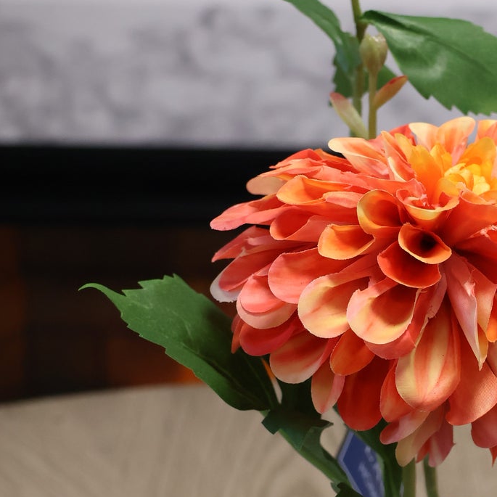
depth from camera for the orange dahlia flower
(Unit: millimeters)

764 mm

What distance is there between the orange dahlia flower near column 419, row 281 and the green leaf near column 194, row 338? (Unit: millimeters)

115 mm

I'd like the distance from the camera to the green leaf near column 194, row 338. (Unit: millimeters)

839 mm

